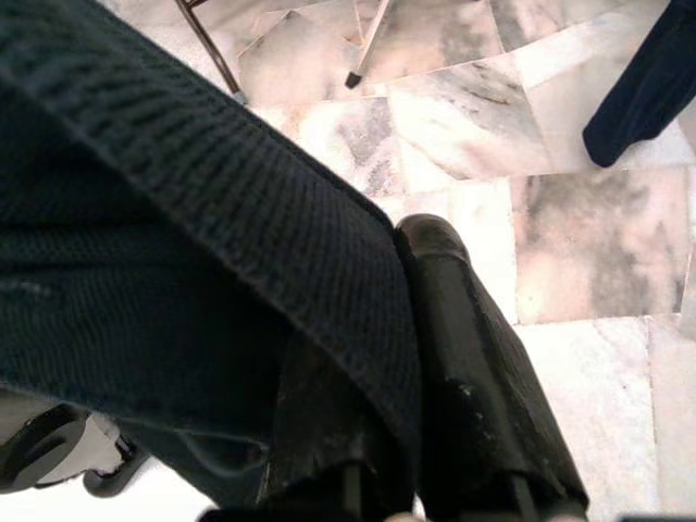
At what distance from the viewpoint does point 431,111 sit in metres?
0.949

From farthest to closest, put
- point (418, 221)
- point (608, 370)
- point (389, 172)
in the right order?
point (389, 172), point (608, 370), point (418, 221)

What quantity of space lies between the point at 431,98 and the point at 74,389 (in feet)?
3.249

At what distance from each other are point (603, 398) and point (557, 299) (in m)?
0.173

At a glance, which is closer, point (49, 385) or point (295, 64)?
point (49, 385)

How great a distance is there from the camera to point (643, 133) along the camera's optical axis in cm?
85.8

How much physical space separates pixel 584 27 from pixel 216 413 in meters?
1.280

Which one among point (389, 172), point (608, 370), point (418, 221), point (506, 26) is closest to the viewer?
point (418, 221)

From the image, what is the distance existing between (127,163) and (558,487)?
81 mm

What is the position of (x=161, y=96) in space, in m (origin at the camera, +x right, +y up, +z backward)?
(-0.035, 0.029, -0.078)

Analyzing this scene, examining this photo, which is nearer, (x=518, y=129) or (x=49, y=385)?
(x=49, y=385)

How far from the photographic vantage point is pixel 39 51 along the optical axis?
2.55 inches

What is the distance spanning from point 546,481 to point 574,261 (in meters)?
0.838

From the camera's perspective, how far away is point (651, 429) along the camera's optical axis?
27.35 inches

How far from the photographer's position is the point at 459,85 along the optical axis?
98.0 centimetres

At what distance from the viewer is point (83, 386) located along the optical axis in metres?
0.069

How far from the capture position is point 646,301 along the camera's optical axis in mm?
781

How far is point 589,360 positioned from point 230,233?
0.801 meters

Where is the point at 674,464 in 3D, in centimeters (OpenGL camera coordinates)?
(48.4, -31.7, -67.6)

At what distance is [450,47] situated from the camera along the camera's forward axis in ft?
3.378

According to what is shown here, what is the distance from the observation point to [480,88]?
38.51 inches

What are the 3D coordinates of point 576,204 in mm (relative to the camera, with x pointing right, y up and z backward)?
(431, 99, -859)

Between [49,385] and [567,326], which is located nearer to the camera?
[49,385]
